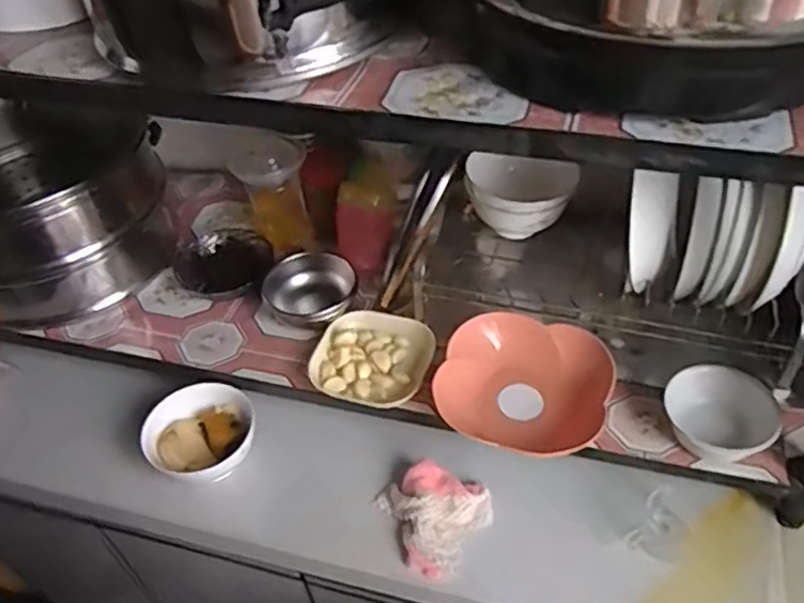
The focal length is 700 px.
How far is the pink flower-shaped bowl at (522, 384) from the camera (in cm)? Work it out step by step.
Edge pixels: (431, 384), (616, 384)
Actual span ≈ 20.5 cm
Span in pixels = 616 − 431 = 185 px
Distance from the camera = focal length × actual span / span in pixels = 700 × 20.5 / 185 = 77.6 cm
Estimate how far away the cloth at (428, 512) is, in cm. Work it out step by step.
Edge pixels: (481, 483), (412, 572)
Actual span ≈ 12.6 cm
Span in pixels = √((481 − 412)² + (572 − 483)²) = 113 px
Distance from the camera = focal length × actual span / span in pixels = 700 × 12.6 / 113 = 78.1 cm
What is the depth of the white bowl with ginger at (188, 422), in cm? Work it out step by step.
Edge pixels: (139, 432), (253, 432)
Actual span ≈ 13.7 cm
Span in pixels = 253 − 139 = 114 px
Distance from the camera = focal length × actual span / span in pixels = 700 × 13.7 / 114 = 84.1 cm
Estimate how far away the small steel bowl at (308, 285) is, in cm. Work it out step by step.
Edge pixels: (260, 289), (357, 289)
Actual span ≈ 12.5 cm
Span in pixels = 357 − 260 = 97 px
Distance from the camera = focal length × actual span / span in pixels = 700 × 12.5 / 97 = 90.2 cm
